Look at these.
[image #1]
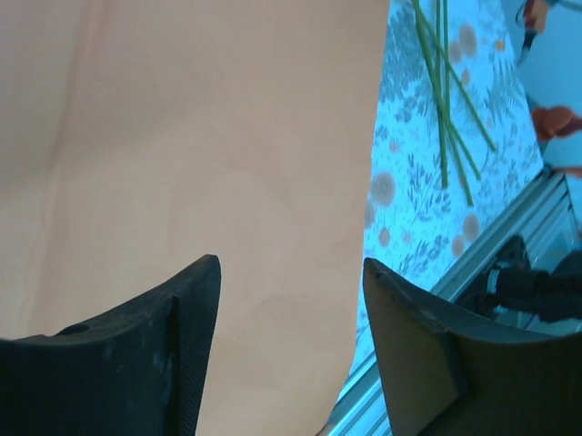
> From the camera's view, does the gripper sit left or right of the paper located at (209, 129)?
Right
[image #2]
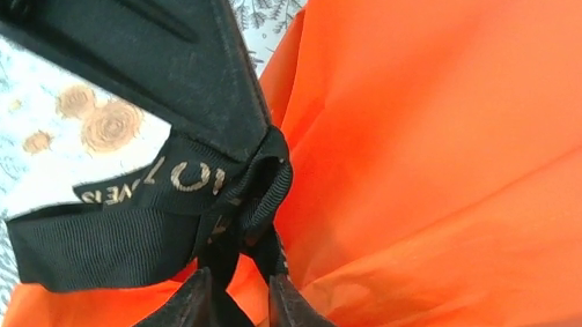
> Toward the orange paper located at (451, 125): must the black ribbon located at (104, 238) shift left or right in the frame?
Right
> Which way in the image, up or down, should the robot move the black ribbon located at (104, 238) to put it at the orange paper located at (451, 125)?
Up
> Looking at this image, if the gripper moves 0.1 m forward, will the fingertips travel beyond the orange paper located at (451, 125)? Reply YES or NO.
YES
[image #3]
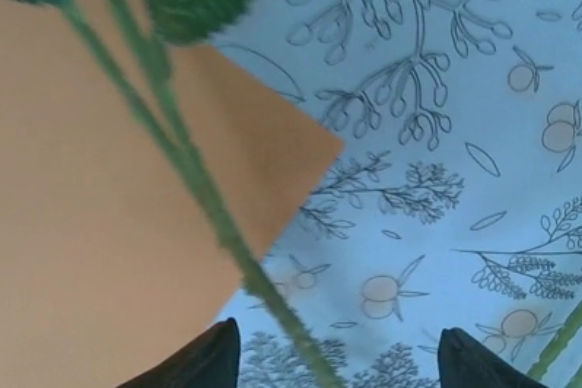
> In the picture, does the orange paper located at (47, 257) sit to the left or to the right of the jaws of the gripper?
Left
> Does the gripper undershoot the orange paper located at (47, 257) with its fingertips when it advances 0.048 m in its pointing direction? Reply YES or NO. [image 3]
NO
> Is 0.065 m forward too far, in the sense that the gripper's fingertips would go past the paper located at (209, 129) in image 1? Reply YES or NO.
NO
